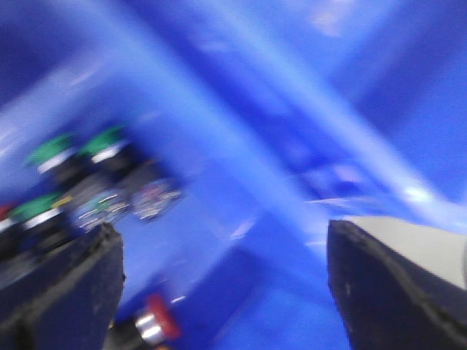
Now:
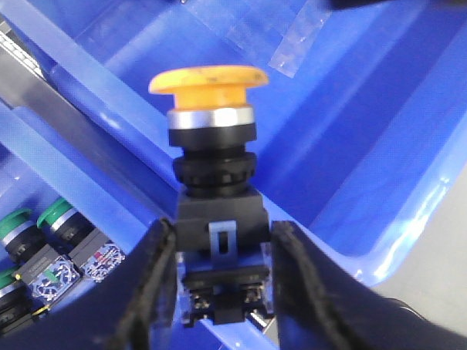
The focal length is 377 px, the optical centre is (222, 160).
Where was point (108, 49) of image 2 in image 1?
out of view
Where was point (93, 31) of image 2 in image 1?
out of view
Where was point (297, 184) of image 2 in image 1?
hidden
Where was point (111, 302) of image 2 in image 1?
on the gripper
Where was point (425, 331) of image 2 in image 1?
on the gripper
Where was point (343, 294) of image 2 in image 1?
on the gripper
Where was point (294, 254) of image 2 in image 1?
on the gripper
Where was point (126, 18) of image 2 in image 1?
out of view
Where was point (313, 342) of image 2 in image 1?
on the gripper
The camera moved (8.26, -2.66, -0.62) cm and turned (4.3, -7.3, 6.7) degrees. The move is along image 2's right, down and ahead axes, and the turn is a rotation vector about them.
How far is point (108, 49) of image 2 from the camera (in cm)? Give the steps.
In image 1: out of view, so can't triangulate
Estimated depth ≈ 38.3 cm
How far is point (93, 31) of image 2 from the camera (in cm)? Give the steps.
In image 1: out of view, so can't triangulate
Estimated depth ≈ 38.5 cm
